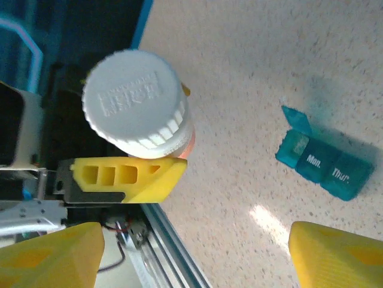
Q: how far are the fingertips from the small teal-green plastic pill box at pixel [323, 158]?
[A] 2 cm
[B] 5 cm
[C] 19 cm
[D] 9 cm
C

